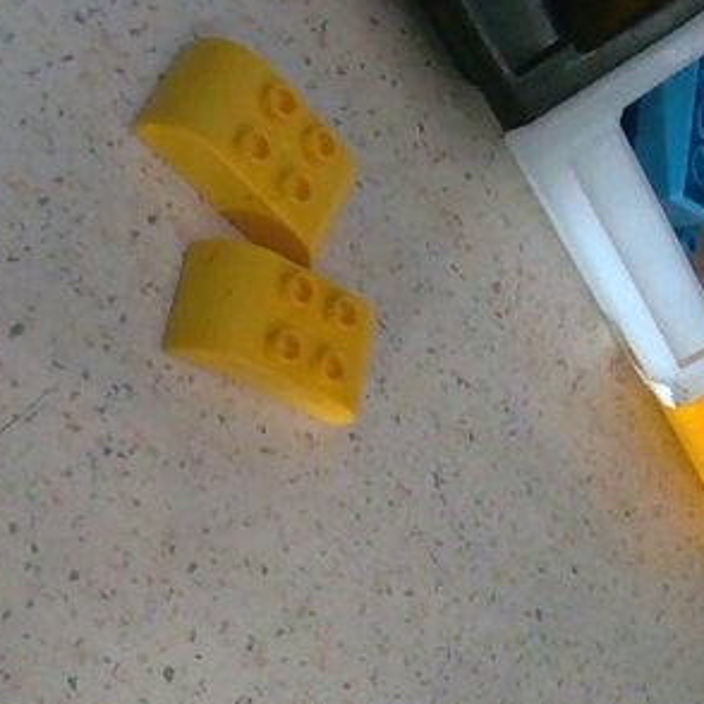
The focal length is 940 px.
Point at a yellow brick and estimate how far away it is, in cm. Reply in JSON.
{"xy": [262, 322], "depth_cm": 24.2}
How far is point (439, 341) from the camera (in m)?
0.308
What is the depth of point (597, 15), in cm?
28.2
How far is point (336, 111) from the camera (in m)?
0.282
